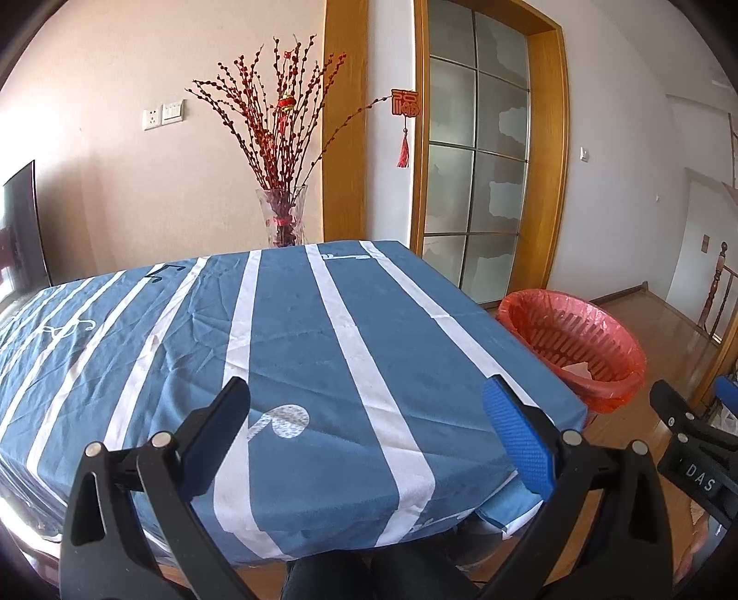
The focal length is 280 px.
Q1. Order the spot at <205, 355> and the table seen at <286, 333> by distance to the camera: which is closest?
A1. the spot at <205, 355>

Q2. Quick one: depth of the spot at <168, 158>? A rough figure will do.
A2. 0.73 metres

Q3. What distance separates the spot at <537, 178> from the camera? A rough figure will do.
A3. 1.40 metres

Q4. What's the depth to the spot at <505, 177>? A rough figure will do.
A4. 1.46 metres

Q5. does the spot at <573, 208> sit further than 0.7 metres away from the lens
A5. yes

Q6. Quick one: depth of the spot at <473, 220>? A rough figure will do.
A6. 1.54 metres

